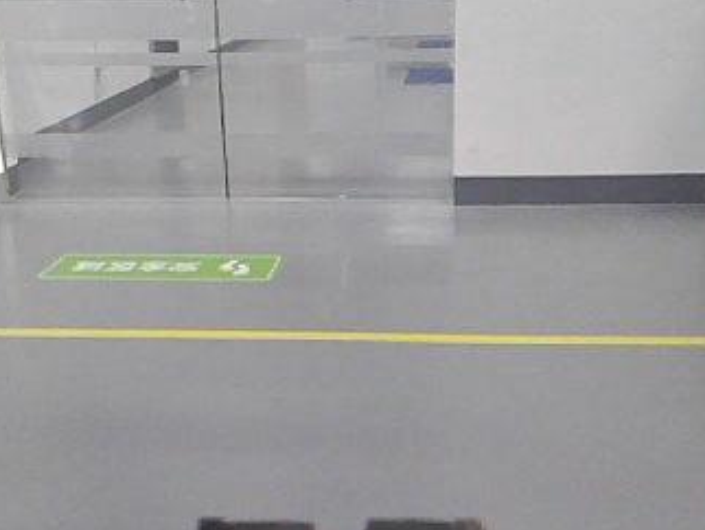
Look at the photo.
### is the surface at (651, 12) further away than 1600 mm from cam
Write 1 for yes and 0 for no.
1

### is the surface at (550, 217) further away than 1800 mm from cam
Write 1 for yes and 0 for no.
1

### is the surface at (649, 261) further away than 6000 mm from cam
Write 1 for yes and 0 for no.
0

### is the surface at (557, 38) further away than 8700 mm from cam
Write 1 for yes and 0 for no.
0

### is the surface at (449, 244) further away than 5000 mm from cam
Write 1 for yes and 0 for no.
0

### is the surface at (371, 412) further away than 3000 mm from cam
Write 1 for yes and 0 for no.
0

